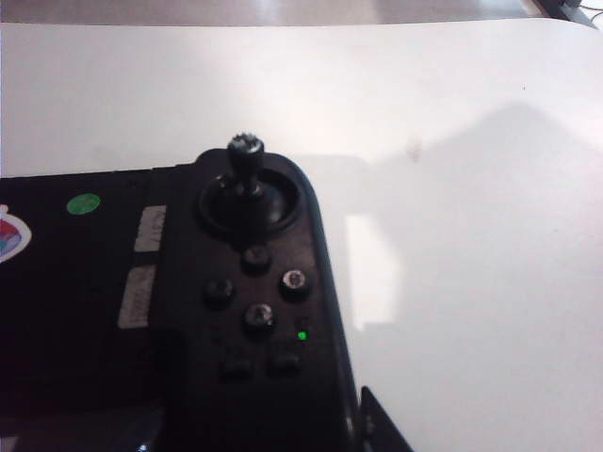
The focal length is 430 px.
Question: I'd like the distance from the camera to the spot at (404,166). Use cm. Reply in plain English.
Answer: The z-distance from the camera to the spot at (404,166) is 19.4 cm.

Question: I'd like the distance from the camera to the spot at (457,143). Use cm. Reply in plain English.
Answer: The z-distance from the camera to the spot at (457,143) is 20.5 cm.

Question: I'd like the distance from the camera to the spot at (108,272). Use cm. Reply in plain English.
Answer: The z-distance from the camera to the spot at (108,272) is 11.8 cm.

